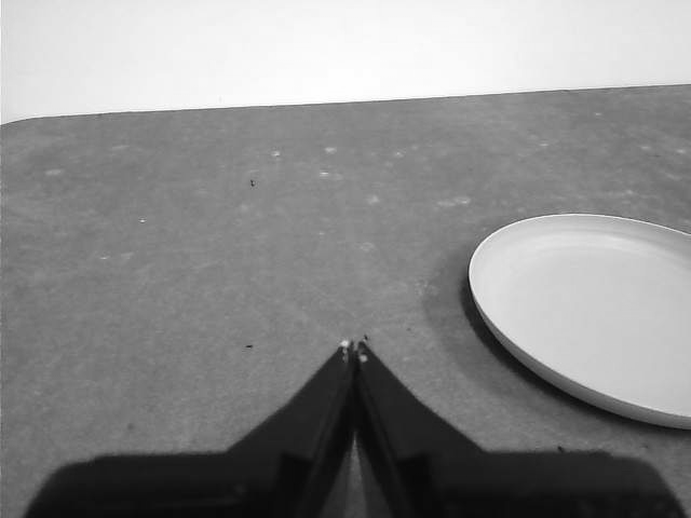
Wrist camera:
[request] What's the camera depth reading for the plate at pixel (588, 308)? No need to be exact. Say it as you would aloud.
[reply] thirty-three centimetres
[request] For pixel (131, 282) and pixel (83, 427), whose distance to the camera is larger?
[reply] pixel (131, 282)
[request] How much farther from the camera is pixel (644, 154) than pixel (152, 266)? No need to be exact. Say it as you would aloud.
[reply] twenty centimetres
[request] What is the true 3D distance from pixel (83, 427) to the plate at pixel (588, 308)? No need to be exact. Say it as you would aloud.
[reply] thirty-one centimetres
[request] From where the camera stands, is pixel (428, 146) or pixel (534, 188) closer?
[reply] pixel (534, 188)
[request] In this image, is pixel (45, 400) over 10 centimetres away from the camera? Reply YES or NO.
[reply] YES
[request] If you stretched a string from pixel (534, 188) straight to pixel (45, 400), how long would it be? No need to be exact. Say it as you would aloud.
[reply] forty-five centimetres
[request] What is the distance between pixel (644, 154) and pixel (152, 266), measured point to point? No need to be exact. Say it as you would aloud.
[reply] fifty-six centimetres
